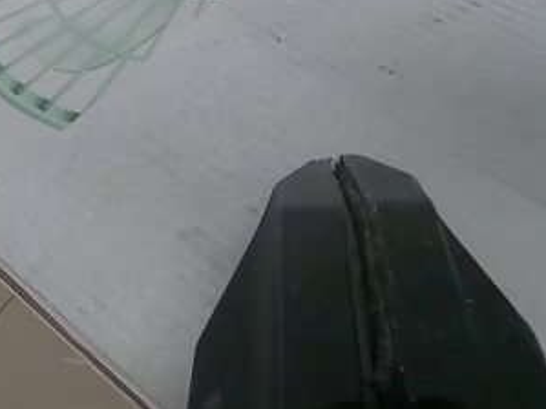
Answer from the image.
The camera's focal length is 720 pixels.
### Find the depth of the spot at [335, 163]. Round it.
I'd say 10 cm.

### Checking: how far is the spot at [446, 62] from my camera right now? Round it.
It's about 12 cm away.

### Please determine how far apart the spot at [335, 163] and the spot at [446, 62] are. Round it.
roughly 3 cm

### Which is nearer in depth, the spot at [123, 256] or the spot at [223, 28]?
It looks like the spot at [123, 256] is nearer.

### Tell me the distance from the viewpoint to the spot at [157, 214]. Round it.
I'd estimate 11 cm.

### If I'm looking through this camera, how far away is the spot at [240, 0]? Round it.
Approximately 13 cm.

